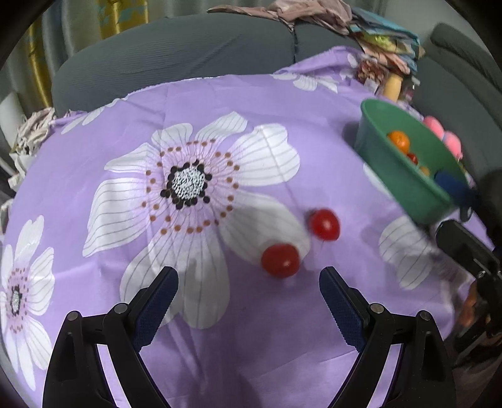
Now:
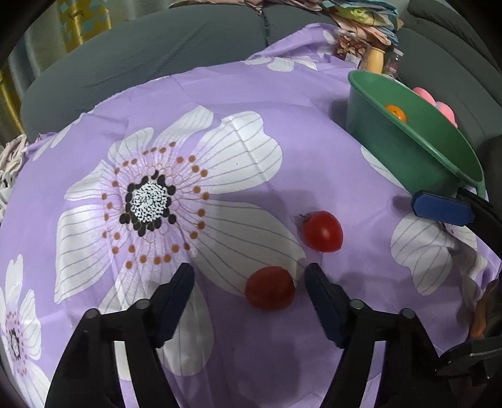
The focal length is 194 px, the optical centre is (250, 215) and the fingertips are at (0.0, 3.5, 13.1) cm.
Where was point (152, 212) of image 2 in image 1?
[190, 191]
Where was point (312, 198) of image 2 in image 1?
[320, 198]
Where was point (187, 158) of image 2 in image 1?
[224, 154]
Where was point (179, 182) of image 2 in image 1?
[216, 172]
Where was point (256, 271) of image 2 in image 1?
[271, 246]
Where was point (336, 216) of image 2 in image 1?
[337, 214]
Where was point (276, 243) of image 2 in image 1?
[288, 229]
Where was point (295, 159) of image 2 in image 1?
[309, 168]
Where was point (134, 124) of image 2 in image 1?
[171, 117]
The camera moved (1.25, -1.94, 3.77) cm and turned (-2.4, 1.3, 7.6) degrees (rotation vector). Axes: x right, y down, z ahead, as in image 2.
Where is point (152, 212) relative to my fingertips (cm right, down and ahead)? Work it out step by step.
Same point in image 1: (190, 191)
Lens distortion: too large to triangulate
Depth by eye ≈ 13.6 cm
Right of the camera ≈ -7.6 cm
Down from the camera ≈ -0.2 cm
Offset = (right, down, depth) − fingertips = (-7.6, -0.2, 13.6) − (0.0, 3.5, 13.1) = (-7.6, -3.7, 0.5) cm
Would the fingertips close on that exact spot? no
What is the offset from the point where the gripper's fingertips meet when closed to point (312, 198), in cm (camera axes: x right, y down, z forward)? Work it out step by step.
Same point in image 1: (320, 198)
Lens distortion: small
Without the rotation = (320, 198) rotated by (2.4, -1.3, -7.6) degrees = (312, 181)
Parallax in y = 181 − 198 = -17 px
Pixels from centre = 181 − 215 = -34 px
Depth = (focal length × move down − pixels from centre × move ahead) / parallax = (194 × (-1.94) − (-34) × 3.77) / (-17) = (-376.36 − (-128.18)) / (-17) = -248.18 / (-17) = 14.6 cm
Right of the camera ≈ 4.9 cm
Down from the camera ≈ -1.3 cm
Offset = (right, down, depth) − fingertips = (4.9, -1.3, 14.6) − (0.0, 3.5, 13.1) = (4.9, -4.8, 1.5) cm
Would the fingertips close on that exact spot? no
